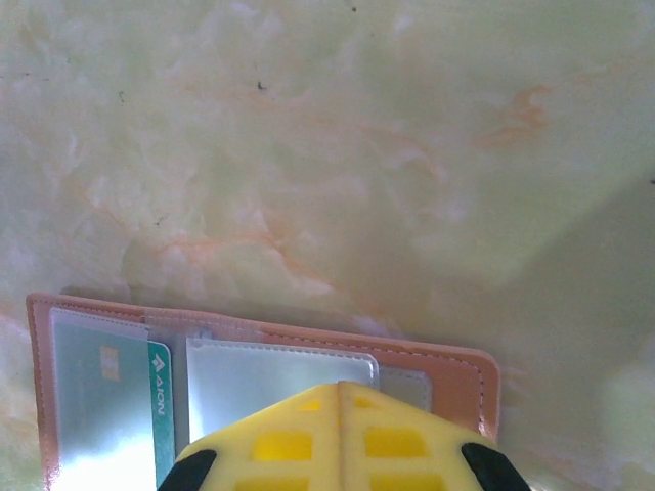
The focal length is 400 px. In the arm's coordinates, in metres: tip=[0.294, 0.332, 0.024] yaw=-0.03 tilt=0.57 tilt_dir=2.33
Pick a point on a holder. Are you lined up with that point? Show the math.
Holder: pixel (440, 368)
Spot straight below the gripper: (355, 385)
Error right in the picture ≈ 0.022 m
Error up in the picture ≈ 0.008 m
Picture right, in the arm's axes = (cos(yaw), sin(yaw)) = (cos(-0.03), sin(-0.03)) = (1.000, -0.030)
Picture up, in the arm's axes = (-sin(yaw), cos(yaw)) = (0.030, 1.000)
Move = error right × picture right + error up × picture up = 0.022 × (1.000, -0.030) + 0.008 × (0.030, 1.000) = (0.022, 0.007) m
New position = tip + move = (0.294, 0.332) + (0.022, 0.007) = (0.316, 0.339) m
Distance to move = √(0.022² + 0.007²) = 0.023 m
Lined up (within 0.02 m)? 0.023 ≥ 0.02, so no
